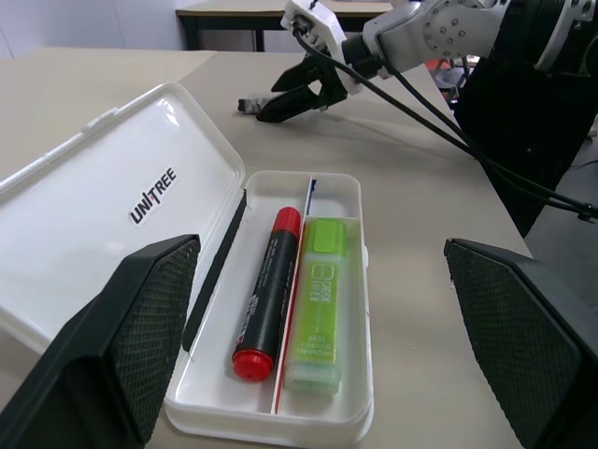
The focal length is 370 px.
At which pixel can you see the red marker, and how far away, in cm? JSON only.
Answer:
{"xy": [267, 295], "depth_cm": 17.2}

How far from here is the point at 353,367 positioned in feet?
0.517

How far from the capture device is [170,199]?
0.195 metres

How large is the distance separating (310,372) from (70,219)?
111 mm

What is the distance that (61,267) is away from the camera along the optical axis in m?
0.129

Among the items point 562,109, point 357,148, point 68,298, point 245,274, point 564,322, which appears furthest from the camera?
point 562,109

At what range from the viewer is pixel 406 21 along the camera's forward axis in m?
0.320

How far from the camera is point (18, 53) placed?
27.11 inches

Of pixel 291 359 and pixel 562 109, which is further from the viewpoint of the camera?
pixel 562 109

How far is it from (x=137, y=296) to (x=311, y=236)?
0.505 feet

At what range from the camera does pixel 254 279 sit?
0.202 metres

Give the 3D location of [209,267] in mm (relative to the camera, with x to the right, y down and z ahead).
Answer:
(-47, 23, 197)

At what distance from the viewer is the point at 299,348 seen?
0.152 meters

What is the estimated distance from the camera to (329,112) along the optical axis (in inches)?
16.46

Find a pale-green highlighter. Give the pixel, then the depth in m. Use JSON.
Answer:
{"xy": [320, 304], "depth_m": 0.171}

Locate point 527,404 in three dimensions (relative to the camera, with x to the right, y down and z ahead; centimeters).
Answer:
(4.2, 3.3, 6.6)

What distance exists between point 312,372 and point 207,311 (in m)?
0.064

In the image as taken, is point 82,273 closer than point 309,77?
Yes

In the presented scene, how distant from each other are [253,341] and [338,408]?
4.3cm
